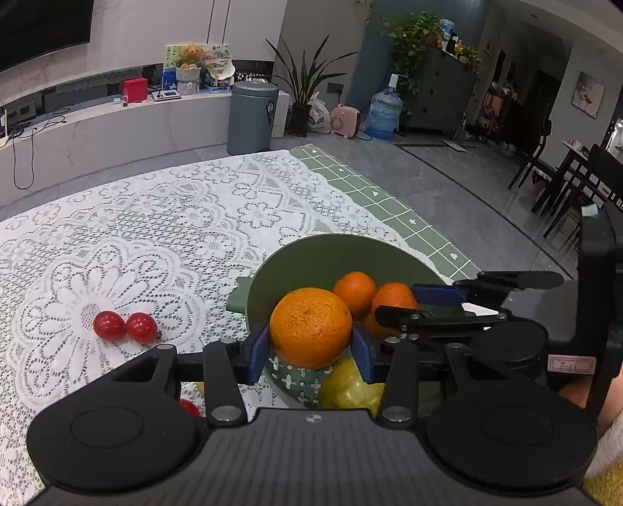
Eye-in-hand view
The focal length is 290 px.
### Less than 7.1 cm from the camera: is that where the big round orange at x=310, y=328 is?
Nope

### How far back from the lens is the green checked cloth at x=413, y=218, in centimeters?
Around 51.6 cm

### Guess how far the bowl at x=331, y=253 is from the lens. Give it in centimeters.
Around 29.3 cm

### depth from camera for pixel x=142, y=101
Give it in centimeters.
Around 116.6 cm

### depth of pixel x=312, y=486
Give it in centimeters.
Around 4.0 cm

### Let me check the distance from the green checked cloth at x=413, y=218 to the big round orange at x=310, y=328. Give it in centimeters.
Around 43.9 cm

